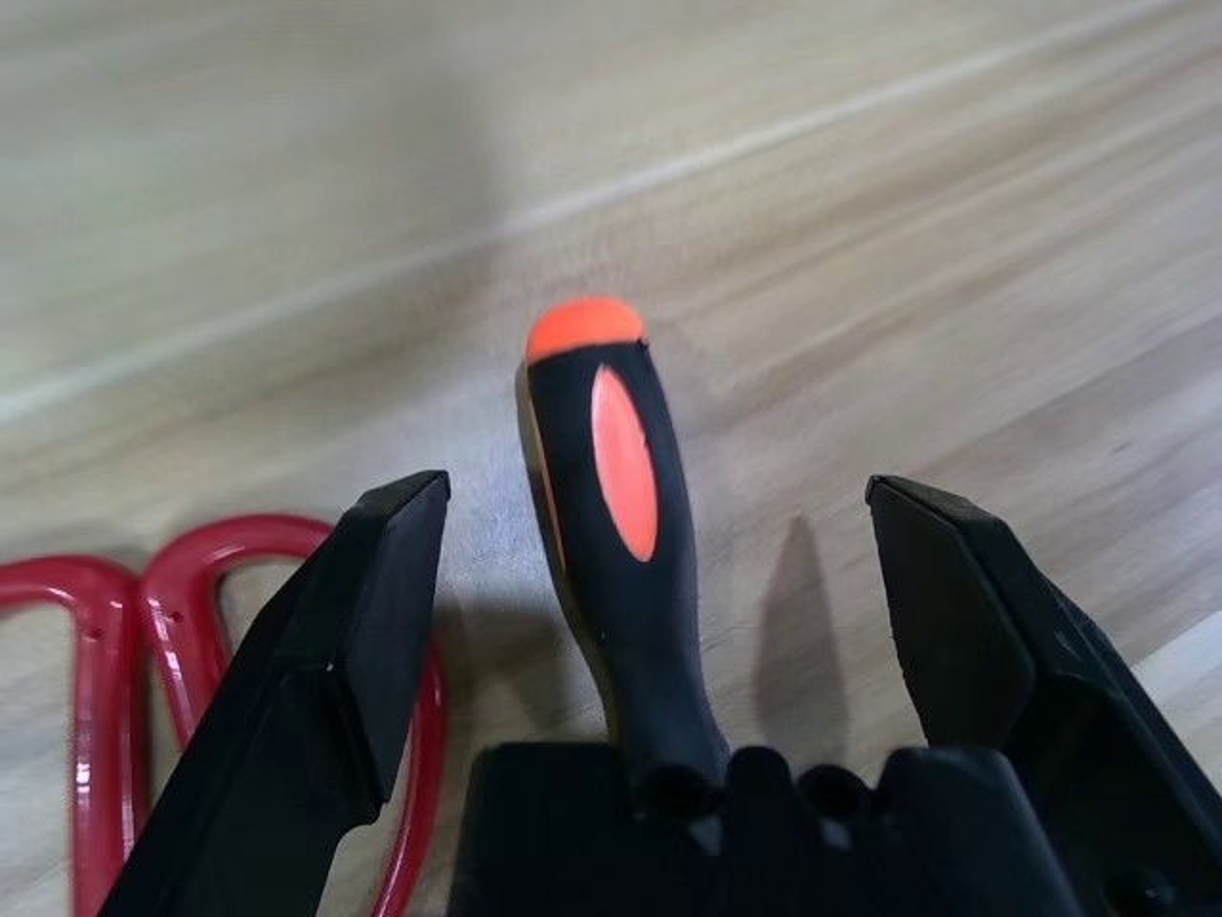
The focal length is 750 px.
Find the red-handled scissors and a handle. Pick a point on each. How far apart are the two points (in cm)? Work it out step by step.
Red-handled scissors: pixel (167, 602), depth: about 12.2 cm
Handle: pixel (608, 449), depth: about 12.0 cm
Offset across the image: about 7.6 cm
Depth offset = 12.2 - 12.0 = 0.2 cm
Straight-line distance = sqrt(offset across the image^2 + depth offset^2) = sqrt(7.6^2 + 0.2^2) = 7.6 cm
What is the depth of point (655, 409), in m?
0.12
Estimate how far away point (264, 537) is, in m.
0.13
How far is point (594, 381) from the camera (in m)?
0.12
